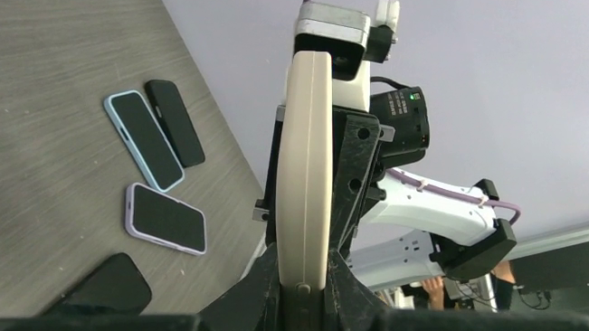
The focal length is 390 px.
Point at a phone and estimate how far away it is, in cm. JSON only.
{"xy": [143, 137], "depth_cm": 57.0}
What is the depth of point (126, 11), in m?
0.642
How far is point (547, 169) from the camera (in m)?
0.799
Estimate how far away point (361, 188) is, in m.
0.246
